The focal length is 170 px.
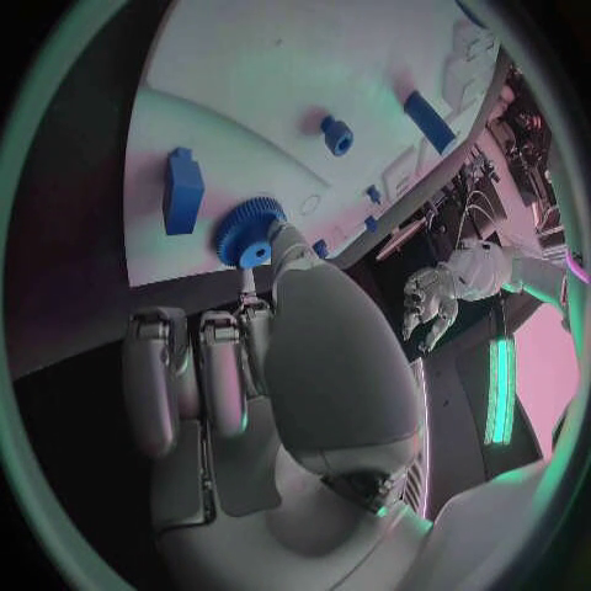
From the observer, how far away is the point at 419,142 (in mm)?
132

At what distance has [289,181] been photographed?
0.368 ft

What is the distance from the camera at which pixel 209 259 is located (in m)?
0.14

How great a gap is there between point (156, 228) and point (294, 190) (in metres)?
0.10

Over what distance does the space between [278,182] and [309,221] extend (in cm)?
7.8

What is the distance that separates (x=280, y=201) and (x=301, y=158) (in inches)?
1.77

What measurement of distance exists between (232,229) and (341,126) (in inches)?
3.24

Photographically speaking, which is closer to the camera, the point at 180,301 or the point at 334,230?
the point at 180,301

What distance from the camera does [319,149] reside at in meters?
0.08

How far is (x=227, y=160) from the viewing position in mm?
73

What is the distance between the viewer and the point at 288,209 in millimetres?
142

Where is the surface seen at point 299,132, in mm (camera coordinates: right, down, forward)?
(4, -66, 68)

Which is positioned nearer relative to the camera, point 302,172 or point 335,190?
point 302,172

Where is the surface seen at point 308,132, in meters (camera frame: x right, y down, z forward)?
(0.009, -0.068, 0.070)

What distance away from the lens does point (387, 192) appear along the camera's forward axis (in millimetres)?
215

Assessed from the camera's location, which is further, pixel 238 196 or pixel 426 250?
pixel 426 250

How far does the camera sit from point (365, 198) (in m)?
0.20

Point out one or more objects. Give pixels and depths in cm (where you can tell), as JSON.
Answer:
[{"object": "board", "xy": [245, 75]}, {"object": "gear", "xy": [250, 233], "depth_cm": 11.2}, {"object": "blue block", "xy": [182, 191], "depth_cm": 4.8}]
